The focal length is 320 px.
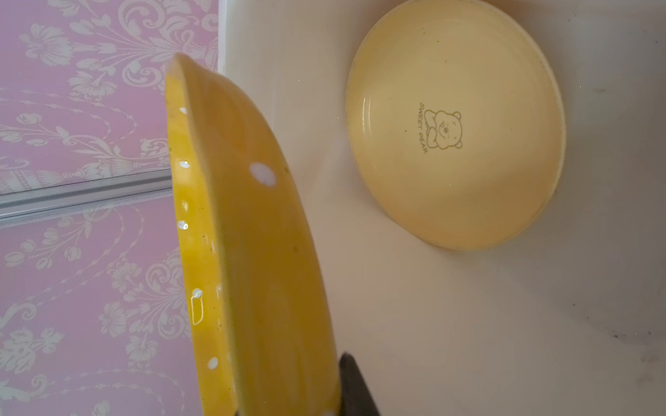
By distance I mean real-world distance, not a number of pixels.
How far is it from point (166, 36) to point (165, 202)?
365mm

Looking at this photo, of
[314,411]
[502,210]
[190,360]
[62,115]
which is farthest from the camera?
[190,360]

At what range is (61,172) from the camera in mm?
468

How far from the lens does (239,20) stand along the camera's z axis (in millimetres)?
236

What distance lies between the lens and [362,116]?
13.11 inches

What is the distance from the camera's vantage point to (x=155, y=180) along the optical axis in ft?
1.934

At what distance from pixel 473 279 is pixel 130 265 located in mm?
546

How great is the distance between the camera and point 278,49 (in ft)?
0.880

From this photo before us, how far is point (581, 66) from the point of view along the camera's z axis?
22.4 centimetres

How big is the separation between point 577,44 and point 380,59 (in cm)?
13.9

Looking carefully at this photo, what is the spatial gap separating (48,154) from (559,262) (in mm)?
600

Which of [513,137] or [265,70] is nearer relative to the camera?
[513,137]

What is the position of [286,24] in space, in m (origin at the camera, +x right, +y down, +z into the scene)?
(-0.038, -0.139, 0.251)

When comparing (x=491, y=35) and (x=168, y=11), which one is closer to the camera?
(x=491, y=35)

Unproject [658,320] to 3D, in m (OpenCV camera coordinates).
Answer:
(0.204, 0.066, 0.229)

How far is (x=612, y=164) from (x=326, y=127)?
0.720 feet

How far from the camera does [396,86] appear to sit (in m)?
0.297

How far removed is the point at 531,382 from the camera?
21.5cm

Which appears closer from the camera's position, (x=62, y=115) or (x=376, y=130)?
(x=376, y=130)

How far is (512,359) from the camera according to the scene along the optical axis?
22.8 cm

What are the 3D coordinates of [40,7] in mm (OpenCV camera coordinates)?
(-246, -158, 242)

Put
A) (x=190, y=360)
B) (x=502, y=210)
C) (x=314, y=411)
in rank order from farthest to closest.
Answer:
(x=190, y=360) > (x=502, y=210) > (x=314, y=411)

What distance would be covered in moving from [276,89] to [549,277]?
264mm
